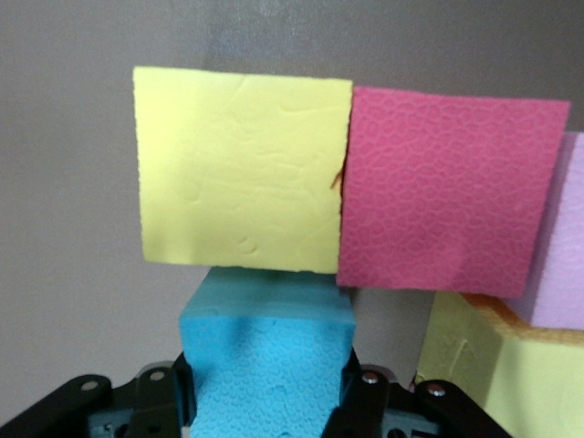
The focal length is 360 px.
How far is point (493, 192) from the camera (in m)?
0.102
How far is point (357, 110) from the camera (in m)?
0.098
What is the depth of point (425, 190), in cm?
10.3
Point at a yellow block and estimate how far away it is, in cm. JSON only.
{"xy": [242, 151], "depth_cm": 10.3}
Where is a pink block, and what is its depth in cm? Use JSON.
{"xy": [449, 173], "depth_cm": 10.2}
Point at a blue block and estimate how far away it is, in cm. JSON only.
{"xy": [266, 335], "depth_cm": 11.3}
